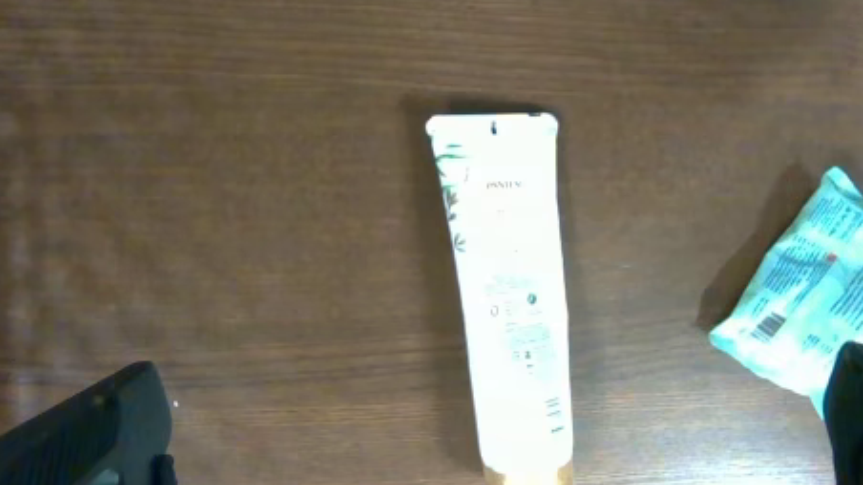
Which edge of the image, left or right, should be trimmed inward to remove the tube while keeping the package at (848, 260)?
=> left
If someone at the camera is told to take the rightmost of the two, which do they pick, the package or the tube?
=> the package
